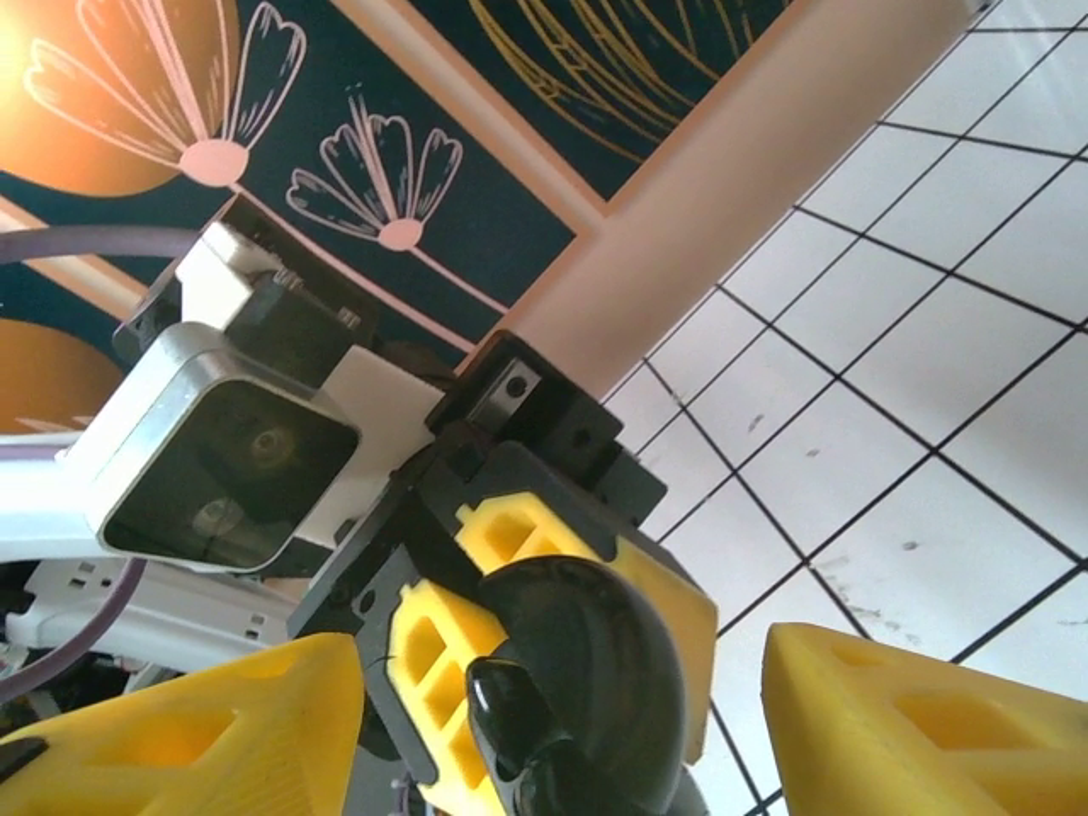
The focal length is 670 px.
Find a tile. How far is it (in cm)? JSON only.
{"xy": [961, 347], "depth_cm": 41.9}
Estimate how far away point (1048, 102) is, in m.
0.474
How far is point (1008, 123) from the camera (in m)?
0.491
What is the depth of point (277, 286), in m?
0.132
